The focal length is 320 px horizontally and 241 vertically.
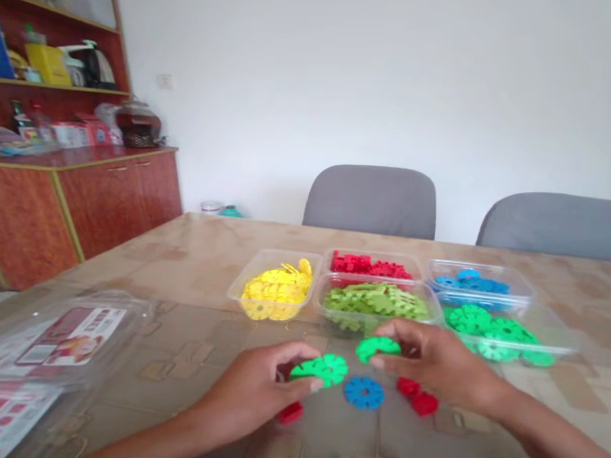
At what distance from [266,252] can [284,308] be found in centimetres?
14.0

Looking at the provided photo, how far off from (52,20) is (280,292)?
70.29 inches

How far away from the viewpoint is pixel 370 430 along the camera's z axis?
0.966 ft

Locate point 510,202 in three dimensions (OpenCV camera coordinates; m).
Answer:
(0.501, -0.086, 0.729)

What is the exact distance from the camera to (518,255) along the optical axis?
678mm

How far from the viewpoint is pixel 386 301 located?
406 millimetres

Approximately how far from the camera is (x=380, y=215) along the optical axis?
967 millimetres

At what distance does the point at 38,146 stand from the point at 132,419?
1.65 metres

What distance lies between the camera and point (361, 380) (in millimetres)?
343

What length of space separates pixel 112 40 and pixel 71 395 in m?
1.96

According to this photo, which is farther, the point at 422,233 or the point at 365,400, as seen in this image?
the point at 422,233

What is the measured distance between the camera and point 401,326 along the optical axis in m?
0.31

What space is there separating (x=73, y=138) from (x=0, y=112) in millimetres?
249

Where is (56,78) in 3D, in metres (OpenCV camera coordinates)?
(-1.008, -0.819, 1.366)

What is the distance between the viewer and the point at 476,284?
1.686ft

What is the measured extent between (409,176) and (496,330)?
0.69m

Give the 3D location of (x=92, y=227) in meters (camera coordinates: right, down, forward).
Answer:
(-0.872, -0.012, 1.393)

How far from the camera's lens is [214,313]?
0.45 meters

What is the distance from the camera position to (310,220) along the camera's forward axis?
3.307 ft
